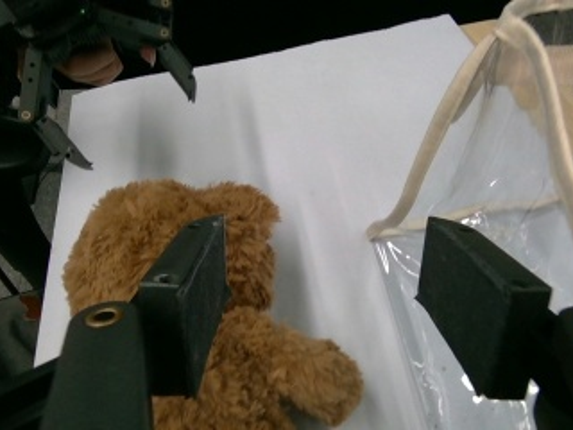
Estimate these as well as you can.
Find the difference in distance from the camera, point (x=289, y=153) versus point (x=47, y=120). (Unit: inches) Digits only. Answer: 5.6
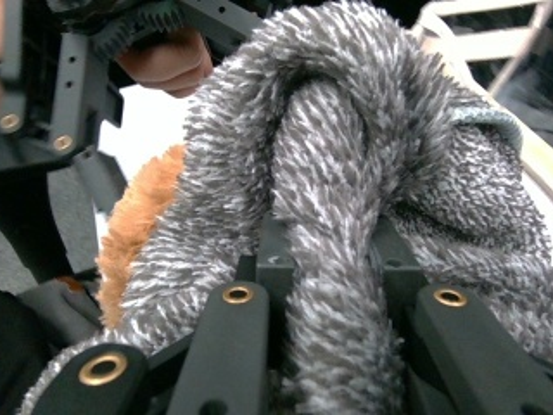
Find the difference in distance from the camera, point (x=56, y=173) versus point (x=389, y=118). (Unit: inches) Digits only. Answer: 51.5
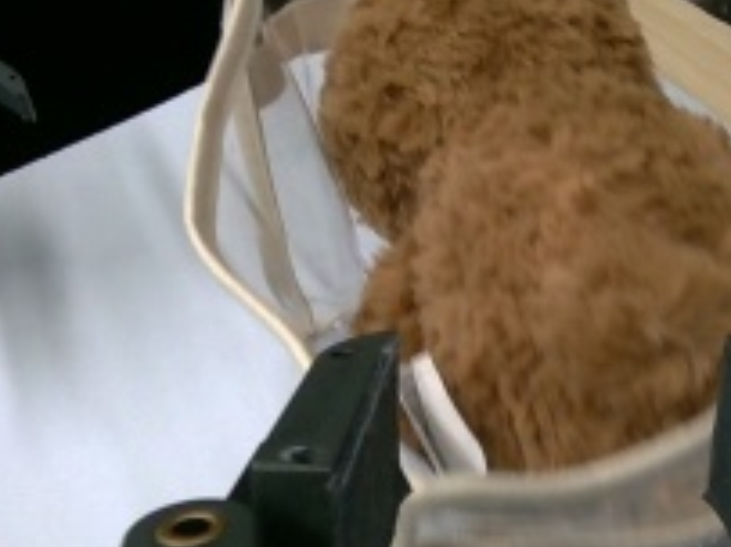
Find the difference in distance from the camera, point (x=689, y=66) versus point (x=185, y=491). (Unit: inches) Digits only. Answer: 4.1
